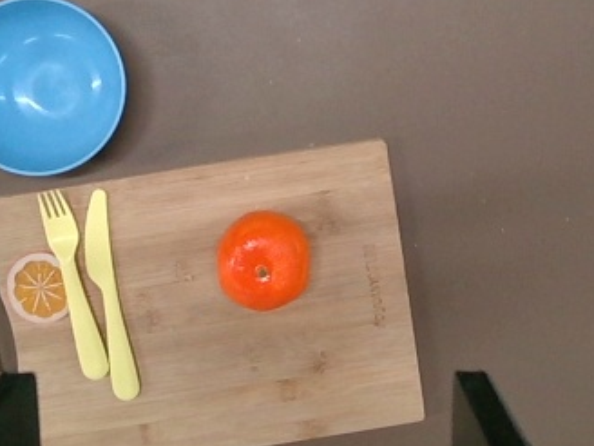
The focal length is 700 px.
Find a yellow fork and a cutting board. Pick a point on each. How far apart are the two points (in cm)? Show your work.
Yellow fork: at (58, 218), depth ≈ 56.4 cm
Cutting board: at (236, 378), depth ≈ 57.6 cm
Gap across the image ≈ 19.4 cm
Depth gap = 57.6 - 56.4 = 1.2 cm
Total distance = sqrt(gap across the image^2 + depth gap^2) = sqrt(19.4^2 + 1.2^2) = 19.4 cm
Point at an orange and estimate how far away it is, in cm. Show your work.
Location: (263, 251)
Opposite edges: (263, 211), (263, 310)
Size in pixels = 310 - 211 = 99 px
True size ≈ 7.4 cm
Depth = focal length * true size / size in pixels = 700 * 7.4 / 99 = 52.3 cm
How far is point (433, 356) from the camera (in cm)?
59.1
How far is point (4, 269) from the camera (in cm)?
57.0
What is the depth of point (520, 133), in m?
0.585
